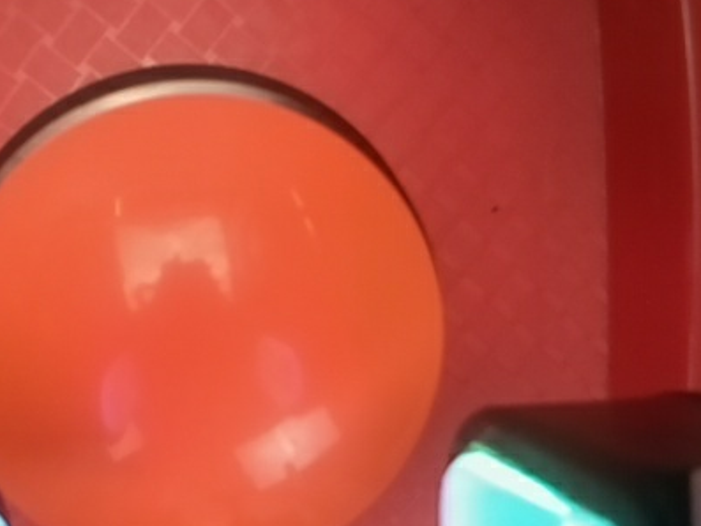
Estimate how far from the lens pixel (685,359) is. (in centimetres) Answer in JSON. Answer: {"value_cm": 12.8}
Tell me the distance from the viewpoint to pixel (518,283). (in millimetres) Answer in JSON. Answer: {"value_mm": 133}
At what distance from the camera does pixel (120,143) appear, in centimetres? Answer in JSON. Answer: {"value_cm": 7.4}
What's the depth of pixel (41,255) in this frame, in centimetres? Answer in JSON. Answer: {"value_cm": 7.2}
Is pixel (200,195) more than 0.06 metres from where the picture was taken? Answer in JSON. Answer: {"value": true}
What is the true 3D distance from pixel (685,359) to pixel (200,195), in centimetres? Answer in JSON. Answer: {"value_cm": 10.6}
